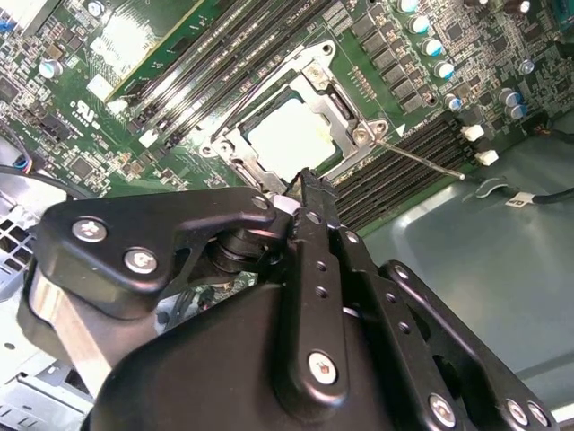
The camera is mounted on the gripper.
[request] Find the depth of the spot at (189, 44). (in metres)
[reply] It's roughly 0.187 metres from the lens.
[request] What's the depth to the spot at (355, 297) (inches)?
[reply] Estimated at 3.8 inches.
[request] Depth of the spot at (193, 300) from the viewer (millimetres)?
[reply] 312 millimetres or so.
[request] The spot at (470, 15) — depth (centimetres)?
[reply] Close to 18.4 centimetres.
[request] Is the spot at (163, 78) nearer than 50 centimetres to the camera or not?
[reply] Yep.
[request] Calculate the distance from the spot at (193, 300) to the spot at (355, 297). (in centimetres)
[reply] I get 24.4 centimetres.
